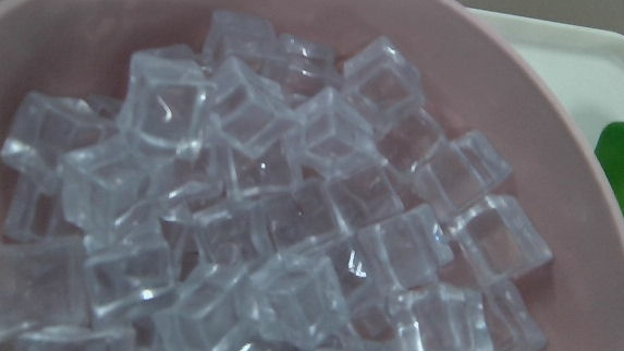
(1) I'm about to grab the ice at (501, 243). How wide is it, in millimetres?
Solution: Approximately 28 mm
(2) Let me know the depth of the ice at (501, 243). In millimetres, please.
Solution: Approximately 194 mm
